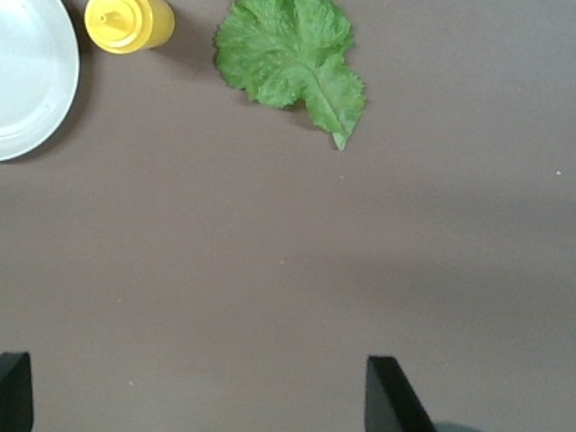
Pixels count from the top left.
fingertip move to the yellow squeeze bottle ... left: 6.3 cm, up: 12.9 cm and forward: 23.7 cm
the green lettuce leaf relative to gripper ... right: 5.4 cm, up: 13.0 cm and forward: 37.1 cm
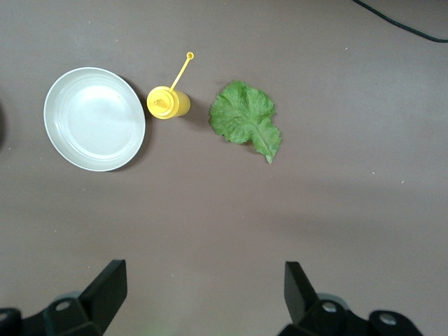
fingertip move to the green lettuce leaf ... right: 4.5 cm, up: 12.7 cm and forward: 37.0 cm
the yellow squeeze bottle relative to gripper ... left: 7.0 cm, up: 12.7 cm and forward: 23.7 cm
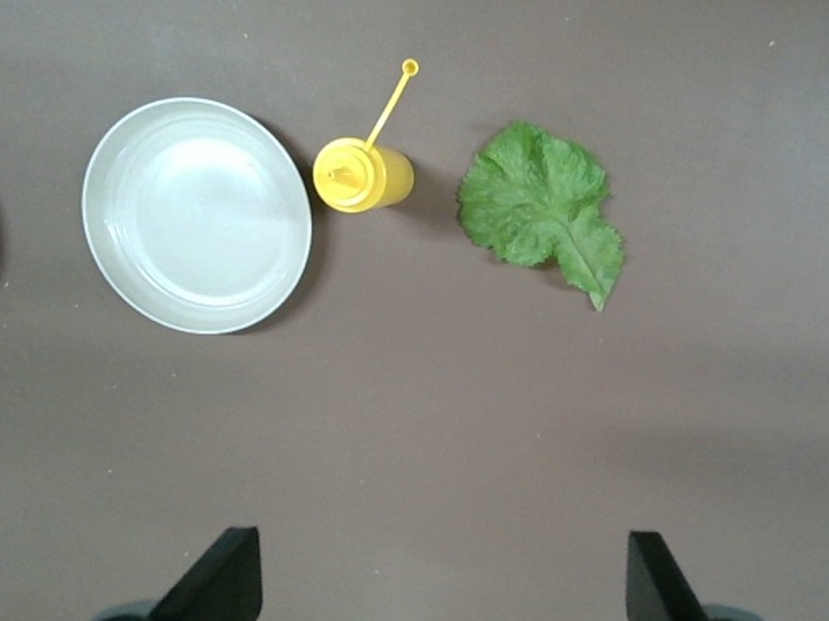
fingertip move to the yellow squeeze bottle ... left: 6.9 cm, up: 12.1 cm and forward: 24.3 cm
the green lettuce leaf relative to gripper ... right: 4.8 cm, up: 12.1 cm and forward: 37.5 cm
